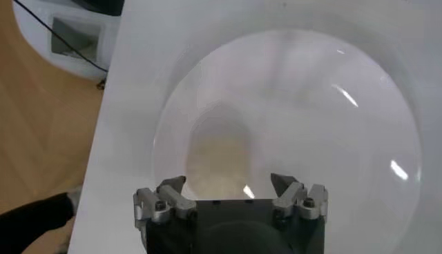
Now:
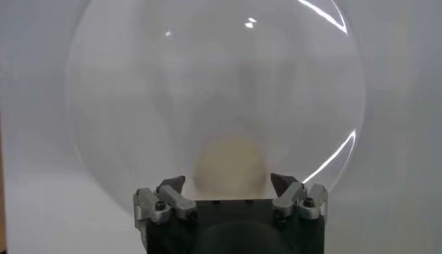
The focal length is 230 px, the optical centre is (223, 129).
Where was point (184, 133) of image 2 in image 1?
[240, 187]
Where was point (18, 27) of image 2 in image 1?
[131, 59]
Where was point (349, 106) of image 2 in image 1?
[397, 208]
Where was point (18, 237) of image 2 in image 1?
[82, 230]
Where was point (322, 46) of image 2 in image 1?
[388, 147]
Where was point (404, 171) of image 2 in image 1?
out of view
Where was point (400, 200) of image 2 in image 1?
out of view
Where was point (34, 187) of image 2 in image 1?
[104, 194]
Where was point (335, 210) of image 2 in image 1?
out of view
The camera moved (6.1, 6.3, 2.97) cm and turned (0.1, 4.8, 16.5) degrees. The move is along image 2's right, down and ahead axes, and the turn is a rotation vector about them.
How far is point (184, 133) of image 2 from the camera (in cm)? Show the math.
In image 1: (240, 187)
Lens distortion: small
Corrected for the turn = (240, 187) rotated by (-0.1, -4.8, -16.5) degrees = (237, 183)
Shift in x = 237 - 184 = 53 px
Pixels from centre = 237 - 223 = 14 px
Depth = (focal length · move right - pixels from centre · move ahead) / shift = (230 · 6.1 - 14 · 2.97) / 53 = (1403 - 41.58) / 53 = 1361.42 / 53 = 25.7 cm
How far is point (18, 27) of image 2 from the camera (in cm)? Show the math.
In image 1: (131, 59)
Lens distortion: small
Corrected for the turn = (131, 59) rotated by (-0.1, -4.8, -16.5) degrees = (91, 90)
Shift in x = 91 - 18 = 73 px
Pixels from centre = 91 - 223 = -132 px
Depth = (focal length · move right - pixels from centre · move ahead) / shift = (230 · 6.1 - (-132) · 2.97) / 73 = (1403 - (-392.04)) / 73 = 1795.04 / 73 = 24.6 cm
